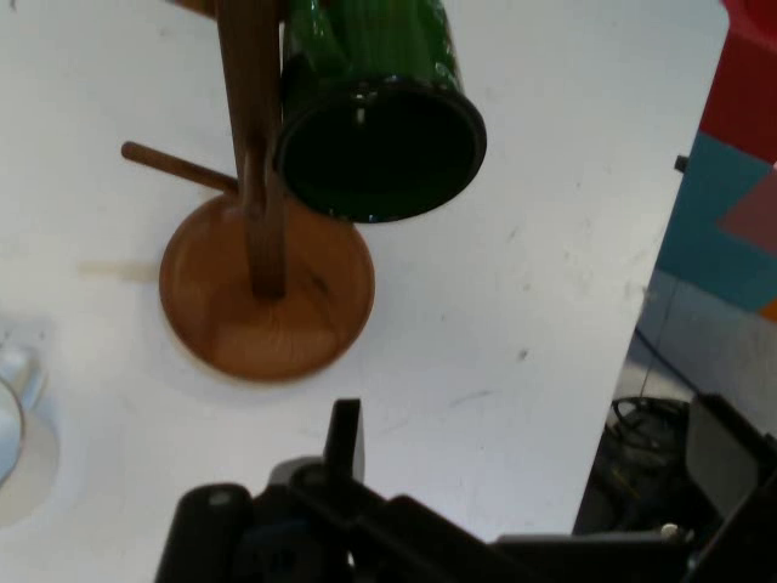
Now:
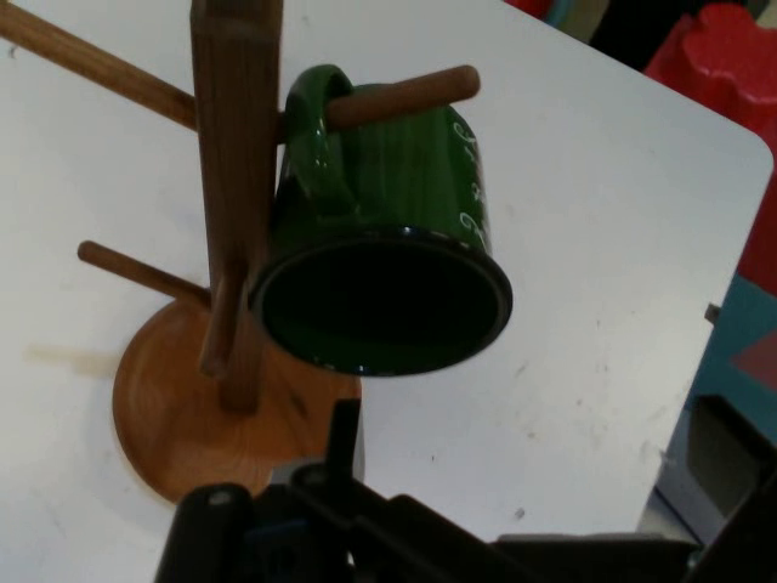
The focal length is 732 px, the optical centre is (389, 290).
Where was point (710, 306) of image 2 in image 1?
[679, 158]
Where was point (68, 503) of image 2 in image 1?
[136, 387]
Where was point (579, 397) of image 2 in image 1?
[566, 251]
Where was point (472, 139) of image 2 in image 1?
[441, 7]
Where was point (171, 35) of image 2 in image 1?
out of view
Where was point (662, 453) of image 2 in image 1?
[644, 289]
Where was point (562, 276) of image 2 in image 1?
[542, 147]
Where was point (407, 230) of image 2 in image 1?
[394, 77]
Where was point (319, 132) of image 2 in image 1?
[314, 7]
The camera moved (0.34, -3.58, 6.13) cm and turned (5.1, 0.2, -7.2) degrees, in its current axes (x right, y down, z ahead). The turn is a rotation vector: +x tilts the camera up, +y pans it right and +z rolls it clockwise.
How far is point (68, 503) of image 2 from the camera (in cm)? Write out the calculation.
Match in image 1: (136, 387)
Lens distortion: small
Without the rotation = (136, 387) rotated by (-5.1, -0.2, 7.2) degrees = (115, 421)
Parallax in y = 421 - 503 = -82 px
Pixels from centre = 421 - 290 = 131 px
Depth = (focal length * move down - pixels from centre * move ahead) / parallax = (732 * (-3.58) - 131 * 6.13) / (-82) = (-2620.56 - 803.03) / (-82) = -3423.59 / (-82) = 41.8 cm
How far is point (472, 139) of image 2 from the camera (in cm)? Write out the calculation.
Match in image 1: (441, 7)
Lens distortion: small
Without the rotation = (441, 7) rotated by (-5.1, -0.2, 7.2) degrees = (467, 88)
Parallax in y = 88 - 139 = -51 px
Pixels from centre = 88 - 290 = -202 px
Depth = (focal length * move down - pixels from centre * move ahead) / parallax = (732 * (-3.58) - (-202) * 6.13) / (-51) = (-2620.56 - (-1238.26)) / (-51) = -1382.3 / (-51) = 27.1 cm
